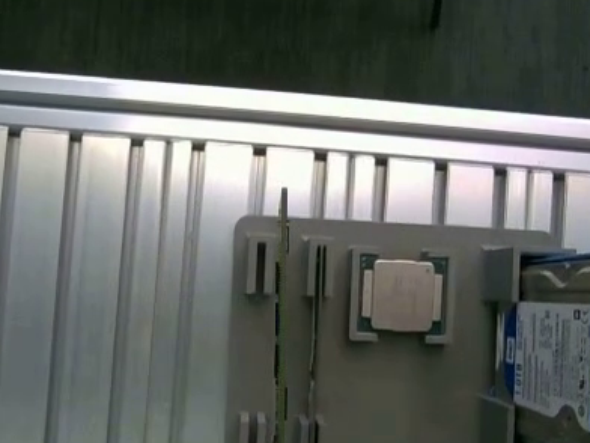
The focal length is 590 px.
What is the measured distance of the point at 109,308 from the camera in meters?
0.37

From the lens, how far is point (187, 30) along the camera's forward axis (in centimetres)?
125.4

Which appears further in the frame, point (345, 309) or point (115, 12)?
point (115, 12)

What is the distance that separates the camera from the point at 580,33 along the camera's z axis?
1.38m

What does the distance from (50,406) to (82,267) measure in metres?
0.09

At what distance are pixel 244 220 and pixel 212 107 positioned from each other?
7.7cm

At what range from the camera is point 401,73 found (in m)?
1.31

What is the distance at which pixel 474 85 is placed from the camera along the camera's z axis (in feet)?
4.35

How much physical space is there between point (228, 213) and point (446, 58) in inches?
42.01

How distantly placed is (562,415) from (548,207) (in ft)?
0.51

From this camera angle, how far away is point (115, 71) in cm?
122.2

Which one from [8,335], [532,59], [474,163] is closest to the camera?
[8,335]

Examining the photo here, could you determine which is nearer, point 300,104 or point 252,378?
point 252,378

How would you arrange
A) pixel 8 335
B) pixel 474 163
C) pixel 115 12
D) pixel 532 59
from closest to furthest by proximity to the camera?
pixel 8 335
pixel 474 163
pixel 115 12
pixel 532 59

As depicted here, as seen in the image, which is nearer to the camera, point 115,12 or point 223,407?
point 223,407

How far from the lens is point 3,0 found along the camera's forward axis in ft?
3.99

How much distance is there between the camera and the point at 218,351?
36.9cm

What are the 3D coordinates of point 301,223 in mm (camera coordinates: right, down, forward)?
(4, 2, 381)

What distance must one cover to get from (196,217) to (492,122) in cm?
20.6

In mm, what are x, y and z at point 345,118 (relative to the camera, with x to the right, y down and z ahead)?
(32, -67, 398)

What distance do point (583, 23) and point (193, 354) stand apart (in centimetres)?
133.0

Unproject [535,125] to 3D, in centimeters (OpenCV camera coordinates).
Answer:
(15.9, -6.3, 41.2)

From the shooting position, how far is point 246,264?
37.5cm
